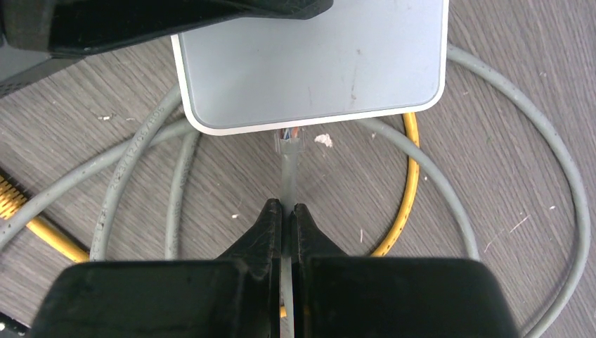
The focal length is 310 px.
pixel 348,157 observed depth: 6.5 inches
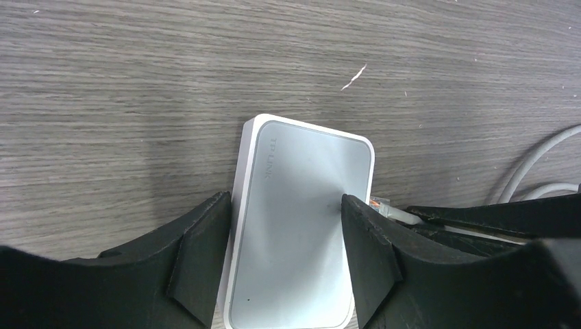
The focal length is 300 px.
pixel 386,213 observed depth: 6.9 inches
